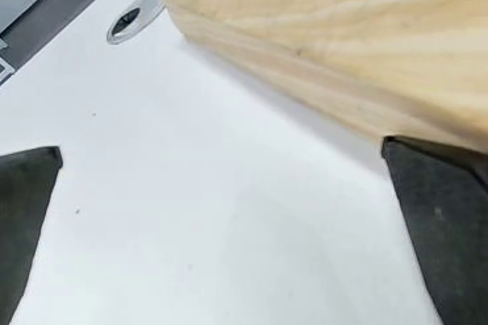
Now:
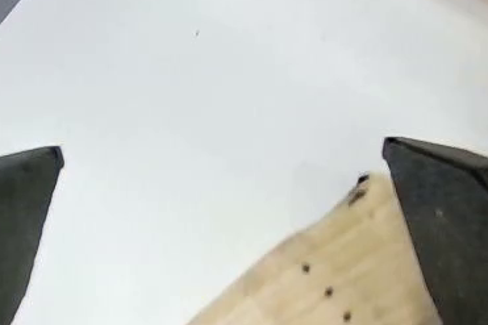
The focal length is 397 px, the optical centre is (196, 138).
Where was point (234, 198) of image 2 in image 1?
out of view
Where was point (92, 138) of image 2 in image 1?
out of view
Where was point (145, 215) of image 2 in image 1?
out of view
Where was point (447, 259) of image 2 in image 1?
on the gripper
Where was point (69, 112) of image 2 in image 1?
out of view
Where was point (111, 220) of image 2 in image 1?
out of view
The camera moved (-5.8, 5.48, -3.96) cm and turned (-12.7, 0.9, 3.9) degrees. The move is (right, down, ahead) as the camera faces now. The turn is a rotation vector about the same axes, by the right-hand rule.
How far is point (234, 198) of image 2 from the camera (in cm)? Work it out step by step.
Same point in image 1: out of view, so can't triangulate
Estimated depth ≈ 16.4 cm
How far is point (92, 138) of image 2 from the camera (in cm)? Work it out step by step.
Same point in image 1: out of view, so can't triangulate
Estimated depth ≈ 24.5 cm
